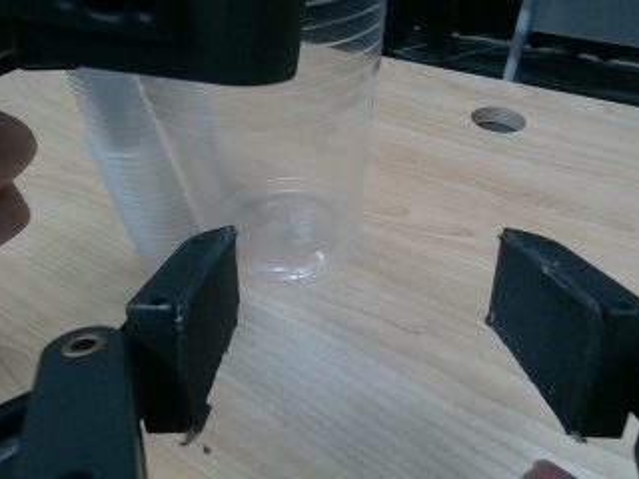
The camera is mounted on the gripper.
Operator: Camera distance of the spot at (52, 222)? Reply in plain English.
Robot: Depth: 32.8 centimeters.
Operator: Depth to the spot at (400, 152), please. Reply in plain English.
Robot: 37.7 centimeters or so.
Operator: Report the depth value at the spot at (342, 388). Reply in plain English.
Robot: Roughly 22.6 centimeters from the viewpoint.
Operator: Would you say the spot at (100, 214) or the spot at (404, 290) is farther from the camera? Reply in plain English.
Robot: The spot at (100, 214).
Operator: What's the range from the camera to the spot at (426, 422)? Reply in plain English.
Robot: 21.2 centimeters, roughly.
Operator: Depth of the spot at (152, 150) from the viewer? Reply in plain English.
Robot: Roughly 23.0 centimeters.
